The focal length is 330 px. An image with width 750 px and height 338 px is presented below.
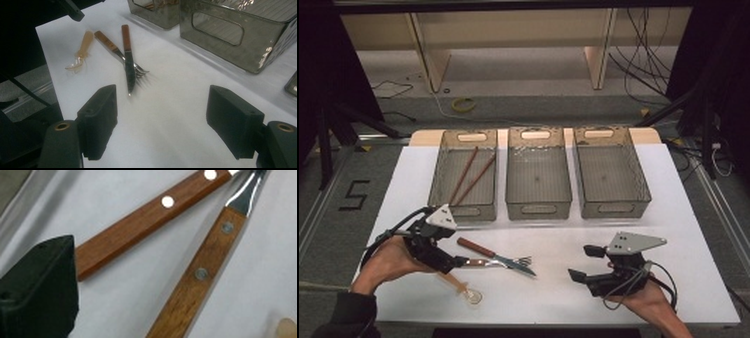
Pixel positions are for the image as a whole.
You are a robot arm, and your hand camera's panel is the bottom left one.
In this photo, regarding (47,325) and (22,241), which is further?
(22,241)

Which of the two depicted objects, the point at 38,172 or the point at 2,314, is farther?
the point at 38,172

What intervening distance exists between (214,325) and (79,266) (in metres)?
0.074

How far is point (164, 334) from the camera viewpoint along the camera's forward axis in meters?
0.159

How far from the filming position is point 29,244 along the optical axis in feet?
0.594

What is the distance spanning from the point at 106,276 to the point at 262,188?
98 mm

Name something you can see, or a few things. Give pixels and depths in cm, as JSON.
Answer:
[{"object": "knife", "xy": [175, 202], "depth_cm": 17.2}, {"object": "fork handle", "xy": [197, 278], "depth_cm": 16.2}]

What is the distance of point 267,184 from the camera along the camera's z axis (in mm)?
179

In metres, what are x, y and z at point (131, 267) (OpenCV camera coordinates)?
(-0.009, 0.007, 0.176)

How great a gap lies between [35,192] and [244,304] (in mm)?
130

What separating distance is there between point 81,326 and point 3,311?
109mm

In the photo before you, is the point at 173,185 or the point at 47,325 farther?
the point at 173,185

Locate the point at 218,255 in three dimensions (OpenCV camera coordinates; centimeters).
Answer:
(3.5, 0.1, 16.4)

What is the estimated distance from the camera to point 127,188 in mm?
184

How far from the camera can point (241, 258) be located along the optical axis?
173mm

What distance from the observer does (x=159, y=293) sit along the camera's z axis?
17.2cm

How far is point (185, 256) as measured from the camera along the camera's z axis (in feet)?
0.574

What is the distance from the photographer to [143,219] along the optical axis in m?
0.171
